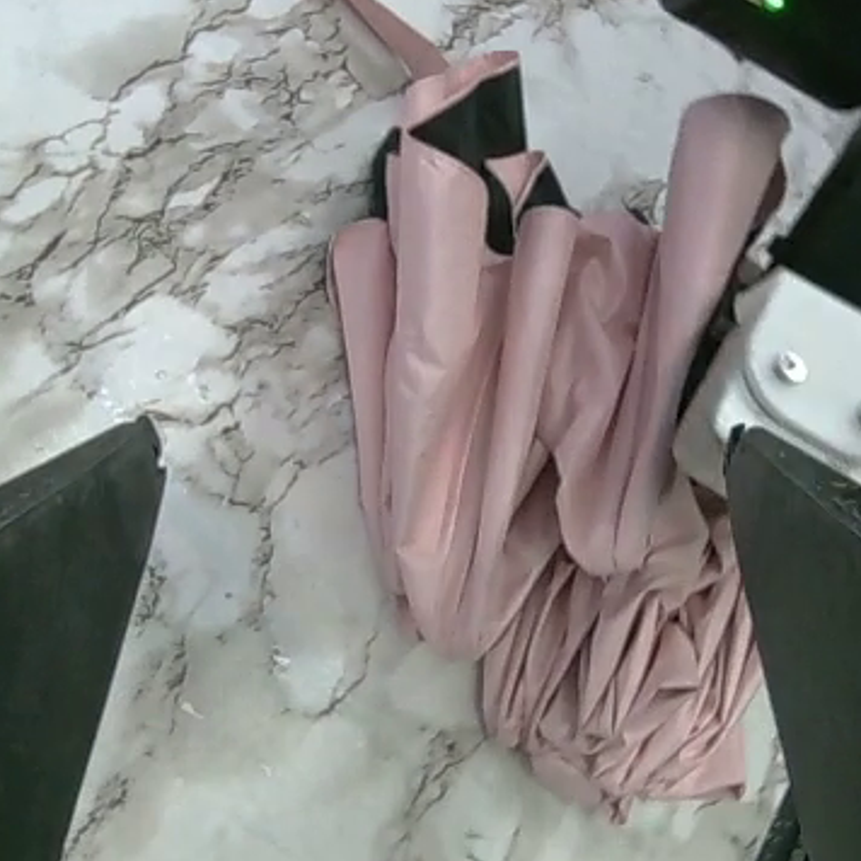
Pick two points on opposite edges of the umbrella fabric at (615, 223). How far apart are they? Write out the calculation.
Actual size ≈ 14.3 cm
Endpoints: (334, 301), (780, 179)
Size in the image = sqrt((780 - 334)^2 + (301 - 179)^2) = 462 px
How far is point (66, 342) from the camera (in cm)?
26.5
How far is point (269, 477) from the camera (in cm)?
28.3
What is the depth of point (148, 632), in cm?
24.5
